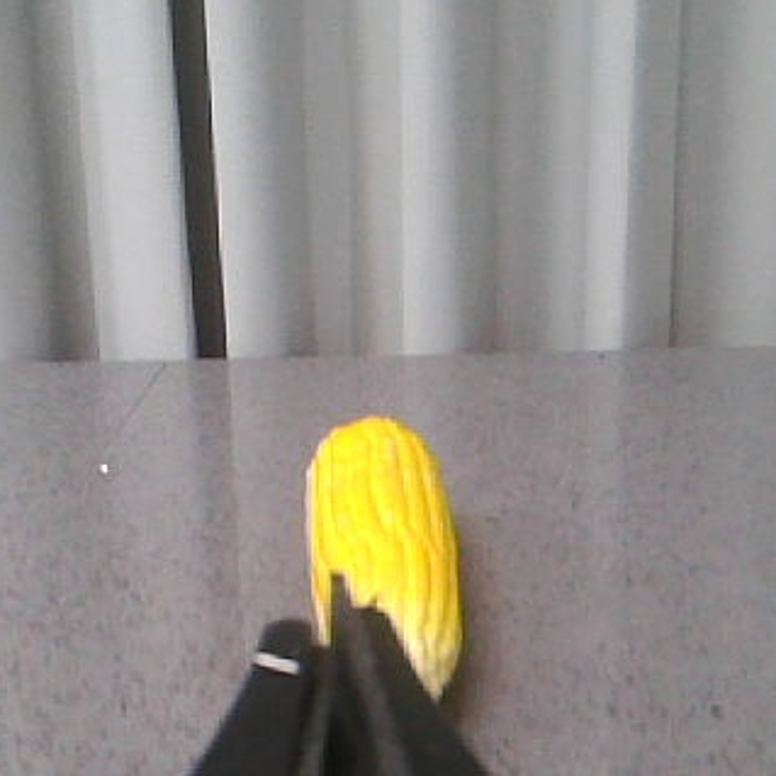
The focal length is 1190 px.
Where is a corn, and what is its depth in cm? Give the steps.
Pixel: (380, 521)
Edge pixels: (309, 563), (455, 553)
Size in the image = √((455 − 309)² + (563 − 553)²) = 146 px
Physical size ≈ 4.7 cm
Distance from the camera = focal length × physical size / size in the image = 1190 × 4.7 / 146 = 38.3 cm
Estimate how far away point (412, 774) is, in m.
0.083
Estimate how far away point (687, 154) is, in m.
0.730
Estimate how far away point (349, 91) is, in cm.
73.1
